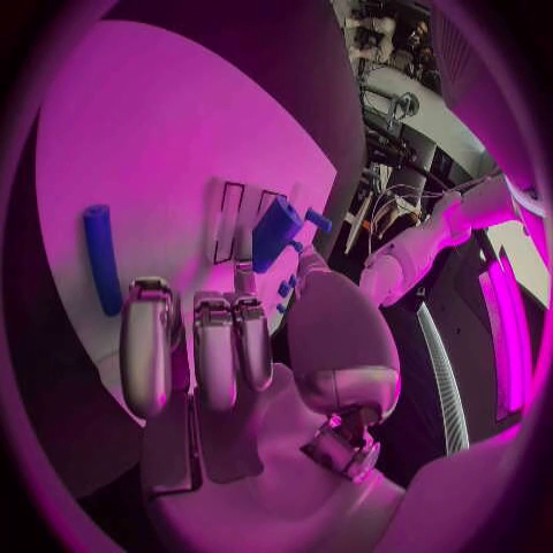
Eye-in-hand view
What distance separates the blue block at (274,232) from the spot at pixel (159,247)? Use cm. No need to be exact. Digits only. 9
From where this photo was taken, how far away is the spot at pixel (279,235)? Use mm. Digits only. 135
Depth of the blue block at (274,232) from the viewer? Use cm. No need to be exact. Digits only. 13
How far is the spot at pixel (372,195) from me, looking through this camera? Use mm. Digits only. 1281
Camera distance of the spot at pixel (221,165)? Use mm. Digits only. 100
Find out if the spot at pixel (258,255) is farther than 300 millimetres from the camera no
